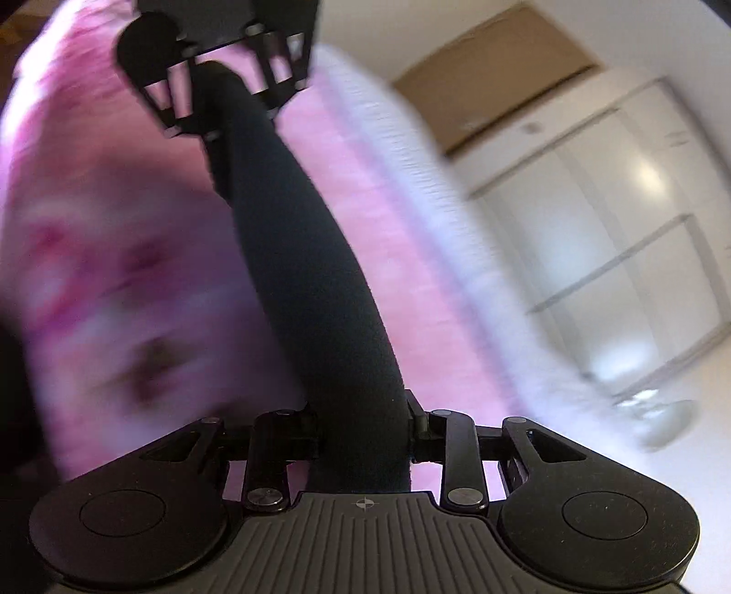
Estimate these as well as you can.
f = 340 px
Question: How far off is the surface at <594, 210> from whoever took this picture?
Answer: 1.68 metres

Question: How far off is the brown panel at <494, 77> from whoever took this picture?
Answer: 1.78 metres

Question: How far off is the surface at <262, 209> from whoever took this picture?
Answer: 0.11 metres

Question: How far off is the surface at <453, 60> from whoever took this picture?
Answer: 1.89 metres

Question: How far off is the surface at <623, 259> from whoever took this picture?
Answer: 1.61 metres

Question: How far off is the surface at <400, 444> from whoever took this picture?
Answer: 0.10 metres

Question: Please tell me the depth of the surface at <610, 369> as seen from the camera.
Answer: 1.69 metres

